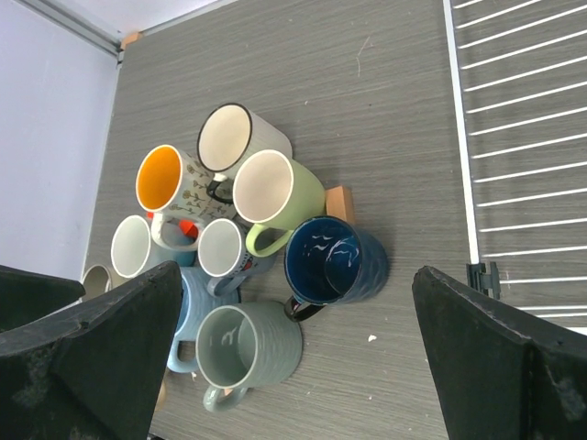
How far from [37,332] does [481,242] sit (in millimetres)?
394

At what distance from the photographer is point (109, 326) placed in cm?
9.4

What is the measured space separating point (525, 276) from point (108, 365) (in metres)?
0.379

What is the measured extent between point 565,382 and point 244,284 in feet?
1.645

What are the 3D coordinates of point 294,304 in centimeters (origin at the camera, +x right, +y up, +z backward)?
(0.2, -8.7, -40.8)

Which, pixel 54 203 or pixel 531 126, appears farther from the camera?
pixel 54 203

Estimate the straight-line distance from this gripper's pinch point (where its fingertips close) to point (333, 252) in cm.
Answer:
31.3

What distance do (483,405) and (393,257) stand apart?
1.169ft

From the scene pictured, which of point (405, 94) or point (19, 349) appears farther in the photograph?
point (405, 94)

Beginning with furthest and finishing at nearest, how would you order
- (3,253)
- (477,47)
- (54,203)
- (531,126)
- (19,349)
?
(54,203)
(3,253)
(477,47)
(531,126)
(19,349)

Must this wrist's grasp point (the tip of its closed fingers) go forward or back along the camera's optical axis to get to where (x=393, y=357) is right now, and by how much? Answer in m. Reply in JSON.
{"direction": "forward", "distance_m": 0.269}

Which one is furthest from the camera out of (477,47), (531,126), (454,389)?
(477,47)

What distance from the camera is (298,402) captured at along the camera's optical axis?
18.47 inches

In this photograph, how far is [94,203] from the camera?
787 millimetres

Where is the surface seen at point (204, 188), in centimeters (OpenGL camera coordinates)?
(-11.1, 4.0, -50.6)

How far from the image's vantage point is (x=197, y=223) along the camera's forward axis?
55.0 centimetres

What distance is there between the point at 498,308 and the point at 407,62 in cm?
44.3

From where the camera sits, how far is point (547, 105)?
1.259 ft

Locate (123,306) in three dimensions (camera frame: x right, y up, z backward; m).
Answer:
(-0.043, -0.022, -0.101)

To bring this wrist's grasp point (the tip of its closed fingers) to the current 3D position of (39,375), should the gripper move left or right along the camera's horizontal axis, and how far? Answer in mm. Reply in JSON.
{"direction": "left", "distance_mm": 46}

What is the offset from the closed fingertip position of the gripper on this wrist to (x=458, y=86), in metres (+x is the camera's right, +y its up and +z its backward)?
(0.153, 0.145, -0.218)

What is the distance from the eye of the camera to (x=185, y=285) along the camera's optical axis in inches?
19.13

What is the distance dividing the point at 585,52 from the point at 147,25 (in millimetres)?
756

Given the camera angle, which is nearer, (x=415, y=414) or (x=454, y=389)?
(x=454, y=389)

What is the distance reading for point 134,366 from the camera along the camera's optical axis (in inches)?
4.25

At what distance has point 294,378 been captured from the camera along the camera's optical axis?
47.8 centimetres

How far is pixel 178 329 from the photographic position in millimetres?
483
